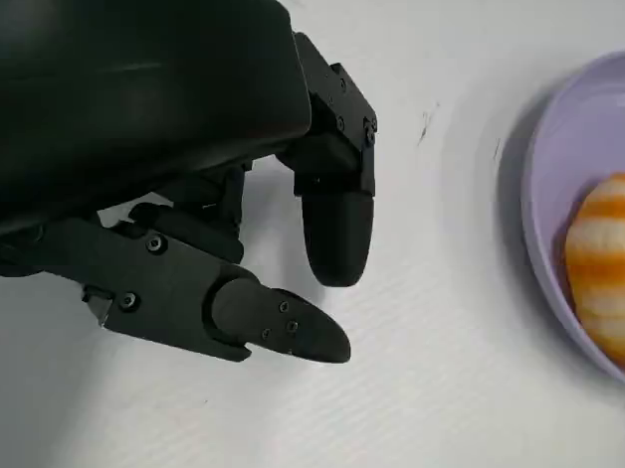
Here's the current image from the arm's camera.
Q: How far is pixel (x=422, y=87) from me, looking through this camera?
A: Around 21 cm.
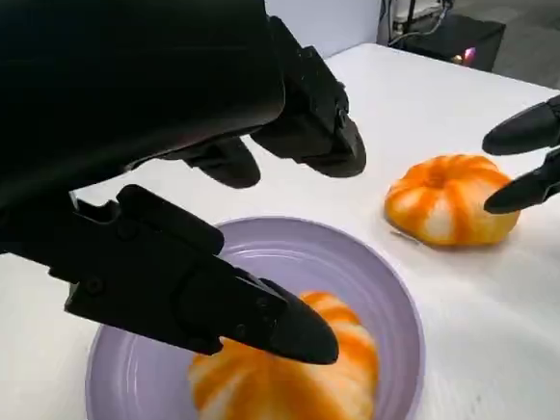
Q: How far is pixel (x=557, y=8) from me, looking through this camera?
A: Around 229 cm.
